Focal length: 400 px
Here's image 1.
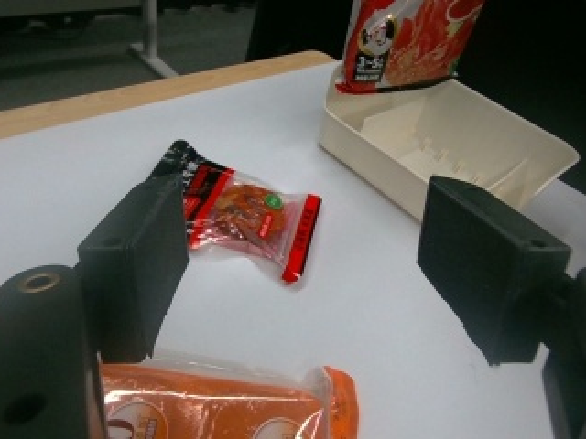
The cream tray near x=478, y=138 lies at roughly 45.9cm from the camera.
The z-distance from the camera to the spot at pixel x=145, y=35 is 173.9cm.
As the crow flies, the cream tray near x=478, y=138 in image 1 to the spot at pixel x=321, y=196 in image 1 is 20.3cm.
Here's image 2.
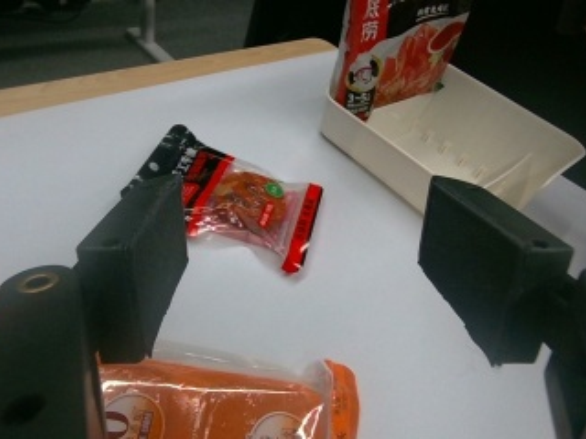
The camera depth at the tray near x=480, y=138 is 45.6cm.
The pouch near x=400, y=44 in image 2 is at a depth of 40.1cm.
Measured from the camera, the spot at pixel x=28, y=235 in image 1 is 29.6cm away.
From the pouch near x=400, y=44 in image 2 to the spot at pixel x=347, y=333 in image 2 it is 29.0cm.
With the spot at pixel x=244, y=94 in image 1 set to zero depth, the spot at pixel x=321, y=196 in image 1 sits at -11.4cm.
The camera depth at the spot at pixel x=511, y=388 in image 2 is 29.4cm.
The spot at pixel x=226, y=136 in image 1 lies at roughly 44.6cm from the camera.
